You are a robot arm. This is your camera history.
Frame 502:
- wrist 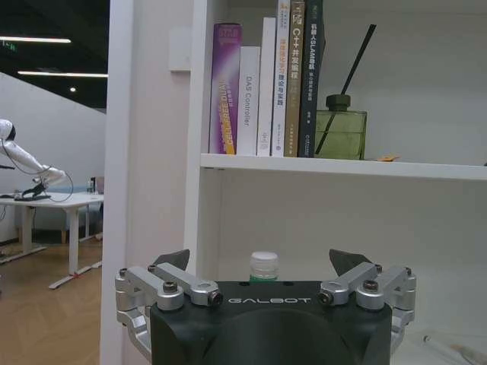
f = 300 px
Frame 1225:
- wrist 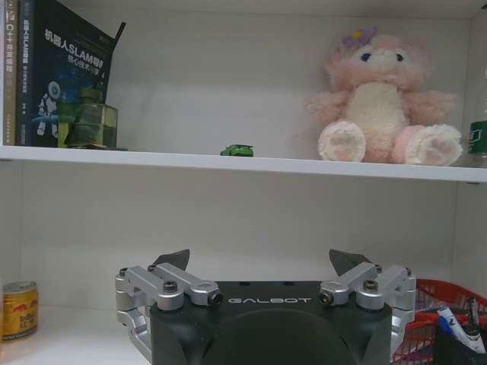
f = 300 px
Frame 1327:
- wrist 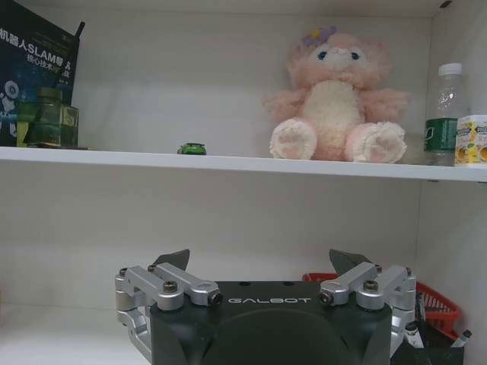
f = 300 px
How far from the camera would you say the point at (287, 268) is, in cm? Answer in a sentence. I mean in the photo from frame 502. I'd say 64.3 centimetres.
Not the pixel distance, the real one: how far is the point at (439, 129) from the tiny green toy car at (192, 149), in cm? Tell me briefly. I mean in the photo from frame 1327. ~40.8 centimetres
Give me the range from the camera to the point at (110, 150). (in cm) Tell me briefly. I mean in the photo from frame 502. Somewhere near 65.1 centimetres.
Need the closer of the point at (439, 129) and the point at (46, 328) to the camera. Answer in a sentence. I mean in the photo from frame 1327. I'd say the point at (439, 129).
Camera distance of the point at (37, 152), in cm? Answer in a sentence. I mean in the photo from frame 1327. The depth is 42.5 centimetres.
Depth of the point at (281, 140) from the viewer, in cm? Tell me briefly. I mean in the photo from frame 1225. Estimated at 64.3 centimetres.
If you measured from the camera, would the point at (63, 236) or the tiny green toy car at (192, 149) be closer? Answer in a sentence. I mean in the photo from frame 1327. I'd say the tiny green toy car at (192, 149).
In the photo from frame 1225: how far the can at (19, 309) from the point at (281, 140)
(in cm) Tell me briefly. About 58.5 centimetres apart.
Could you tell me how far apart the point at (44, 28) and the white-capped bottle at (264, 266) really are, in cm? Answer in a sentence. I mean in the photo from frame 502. I'd say 643.3 centimetres.
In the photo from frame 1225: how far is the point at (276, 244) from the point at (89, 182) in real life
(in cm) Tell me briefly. Straight line: 43.4 centimetres.
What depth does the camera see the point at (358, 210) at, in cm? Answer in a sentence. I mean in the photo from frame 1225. I'd estimate 64.3 centimetres.
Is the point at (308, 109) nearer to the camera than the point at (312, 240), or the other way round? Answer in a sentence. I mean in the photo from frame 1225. The nearer one is the point at (308, 109).
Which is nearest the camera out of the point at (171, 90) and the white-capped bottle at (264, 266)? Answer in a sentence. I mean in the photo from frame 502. It's the white-capped bottle at (264, 266).
